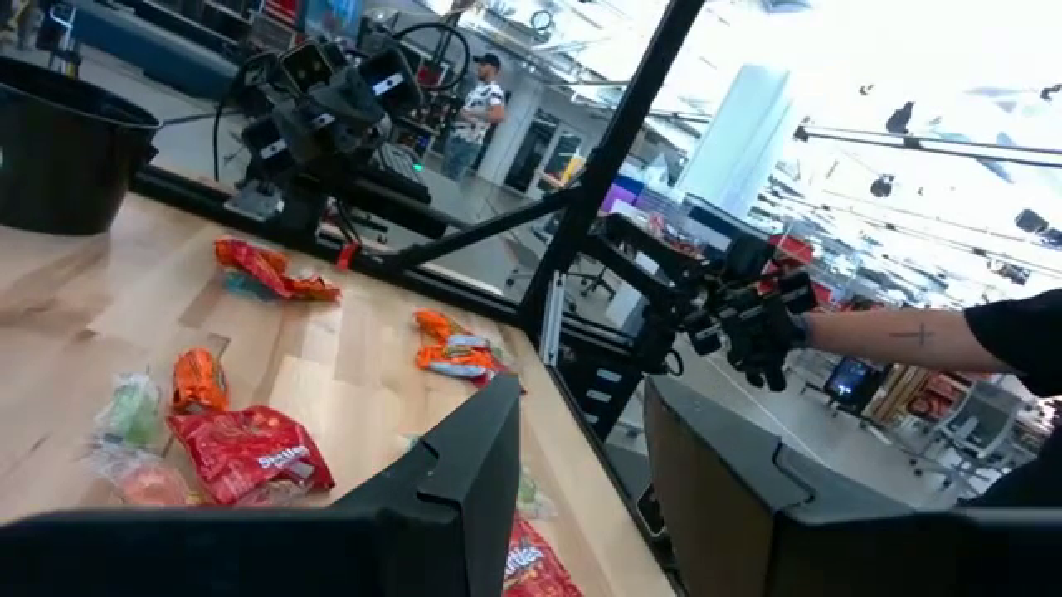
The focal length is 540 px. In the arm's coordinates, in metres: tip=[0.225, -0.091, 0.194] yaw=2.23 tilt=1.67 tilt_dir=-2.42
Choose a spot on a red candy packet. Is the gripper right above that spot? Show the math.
Red candy packet: pixel (253, 448)
Where the gripper would land: below the picture
Error right in the picture ≈ -0.108 m
Error up in the picture ≈ 0.187 m
Picture right, in the arm's axes = (cos(yaw), sin(yaw)) = (cos(2.23), sin(2.23)) = (-0.612, 0.790)
Picture up, in the arm's axes = (-sin(yaw), cos(yaw)) = (-0.790, -0.612)
Move = error right × picture right + error up × picture up = -0.108 × (-0.612, 0.790) + 0.187 × (-0.790, -0.612) = (-0.082, -0.200) m
New position = tip + move = (0.225, -0.091) + (-0.082, -0.200) = (0.143, -0.291) m
Length of the move = √((-0.082)² + (-0.200)²) = 0.216 m
Lined up (within 0.02 m)? 0.216 ≥ 0.02, so no
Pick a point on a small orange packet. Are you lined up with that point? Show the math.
Small orange packet: pixel (201, 387)
Where the gripper would land: below the picture
Error right in the picture ≈ -0.166 m
Error up in the picture ≈ 0.227 m
Picture right, in the arm's axes = (cos(yaw), sin(yaw)) = (cos(2.23), sin(2.23)) = (-0.612, 0.790)
Picture up, in the arm's axes = (-sin(yaw), cos(yaw)) = (-0.790, -0.612)
Move = error right × picture right + error up × picture up = -0.166 × (-0.612, 0.790) + 0.227 × (-0.790, -0.612) = (-0.078, -0.270) m
New position = tip + move = (0.225, -0.091) + (-0.078, -0.270) = (0.147, -0.361) m
Length of the move = √((-0.078)² + (-0.270)²) = 0.281 m
Lined up (within 0.02 m)? 0.281 ≥ 0.02, so no
